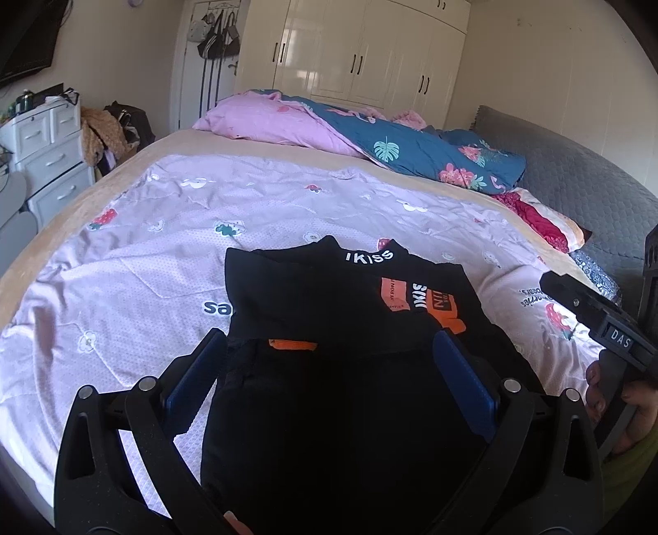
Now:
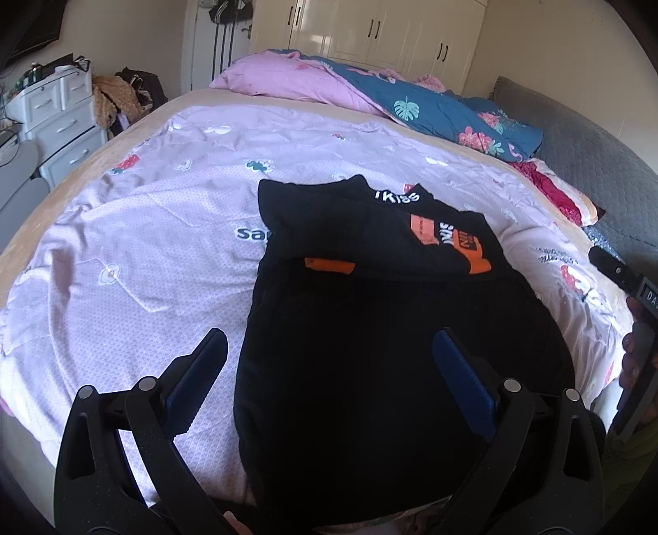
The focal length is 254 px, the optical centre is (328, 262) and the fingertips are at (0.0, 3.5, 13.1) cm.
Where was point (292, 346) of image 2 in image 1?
[252, 430]
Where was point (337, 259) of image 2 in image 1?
[300, 338]
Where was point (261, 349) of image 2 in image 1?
[224, 433]
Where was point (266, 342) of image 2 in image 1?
[227, 426]
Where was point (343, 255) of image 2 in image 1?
[307, 332]
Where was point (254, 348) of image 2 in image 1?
[217, 432]
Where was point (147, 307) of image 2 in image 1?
[121, 381]
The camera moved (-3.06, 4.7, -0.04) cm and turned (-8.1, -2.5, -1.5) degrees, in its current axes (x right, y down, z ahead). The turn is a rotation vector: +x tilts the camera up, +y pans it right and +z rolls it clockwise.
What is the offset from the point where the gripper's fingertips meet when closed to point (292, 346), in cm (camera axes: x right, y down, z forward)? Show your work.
Match in image 1: (252, 430)
Lens distortion: too large to triangulate
Depth ≈ 19.2 cm
Right of the camera ≈ -2.9 cm
Down from the camera ≈ 6.7 cm
Offset = (right, down, depth) - fingertips = (-2.9, 6.7, 19.2) - (0.0, 3.5, 13.1) = (-2.9, 3.2, 6.1) cm
Between the fingers? no
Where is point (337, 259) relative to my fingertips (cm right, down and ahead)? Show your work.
Match in image 1: (300, 338)
Lens distortion: too large to triangulate
Depth ≈ 27.5 cm
Right of the camera = (x - centre x) × depth / focal length = (337 - 328) × 27.5 / 254 = 1.0 cm
Down from the camera = (y - centre y) × depth / focal length = (259 - 262) × 27.5 / 254 = -0.3 cm
Offset = (right, down, depth) - fingertips = (1.0, -0.3, 27.5) - (0.0, 3.5, 13.1) = (1.0, -3.8, 14.4) cm
Between the fingers? no
